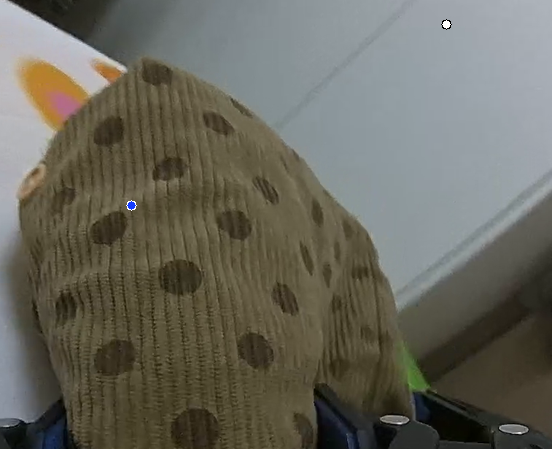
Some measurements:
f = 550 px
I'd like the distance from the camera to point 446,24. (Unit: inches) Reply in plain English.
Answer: It's roughly 31.9 in from the lens.
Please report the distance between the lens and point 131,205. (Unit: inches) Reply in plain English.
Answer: 5.0 in or so.
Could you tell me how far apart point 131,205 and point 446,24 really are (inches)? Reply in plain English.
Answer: ~32.2 in
